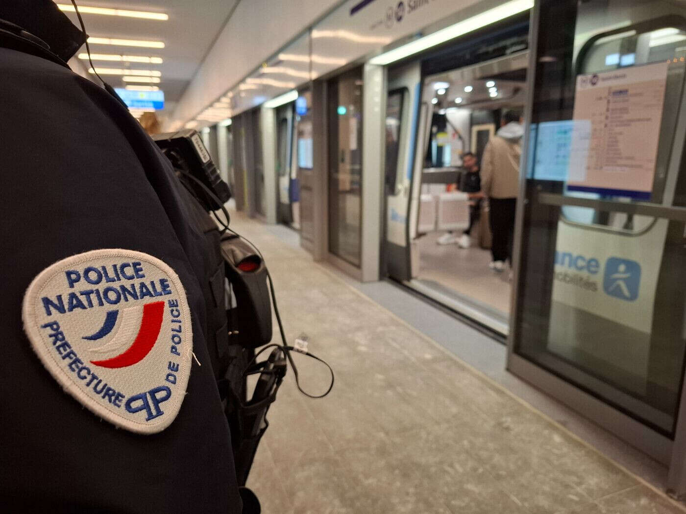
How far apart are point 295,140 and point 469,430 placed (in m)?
6.98

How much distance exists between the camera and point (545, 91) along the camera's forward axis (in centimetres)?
249

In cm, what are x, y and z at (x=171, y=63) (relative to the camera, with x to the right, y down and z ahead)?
(-457, -514, 1277)

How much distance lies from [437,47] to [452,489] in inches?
127

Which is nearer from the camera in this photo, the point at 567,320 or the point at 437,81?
the point at 567,320

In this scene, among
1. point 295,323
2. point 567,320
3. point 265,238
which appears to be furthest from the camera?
point 265,238

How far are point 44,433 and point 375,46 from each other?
411 cm

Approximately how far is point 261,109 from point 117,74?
7024mm

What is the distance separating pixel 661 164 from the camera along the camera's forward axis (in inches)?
79.9

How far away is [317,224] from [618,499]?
4397 millimetres

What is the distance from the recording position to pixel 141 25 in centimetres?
856

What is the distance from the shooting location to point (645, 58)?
6.73ft

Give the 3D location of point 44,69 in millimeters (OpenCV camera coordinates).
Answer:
(-264, -166, 425)

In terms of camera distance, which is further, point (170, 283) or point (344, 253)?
point (344, 253)

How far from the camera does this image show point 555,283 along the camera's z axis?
2645mm

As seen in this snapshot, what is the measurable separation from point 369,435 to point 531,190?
157 cm

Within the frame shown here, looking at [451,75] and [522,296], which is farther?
[451,75]

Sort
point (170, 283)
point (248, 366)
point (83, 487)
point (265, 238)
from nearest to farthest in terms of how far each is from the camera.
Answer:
point (83, 487) < point (170, 283) < point (248, 366) < point (265, 238)

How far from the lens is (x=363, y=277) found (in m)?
5.00

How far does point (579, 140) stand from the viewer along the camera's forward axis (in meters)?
2.35

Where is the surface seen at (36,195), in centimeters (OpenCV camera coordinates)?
(-25, -5, 38)

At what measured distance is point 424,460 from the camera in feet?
6.97

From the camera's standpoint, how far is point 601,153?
2.25 metres
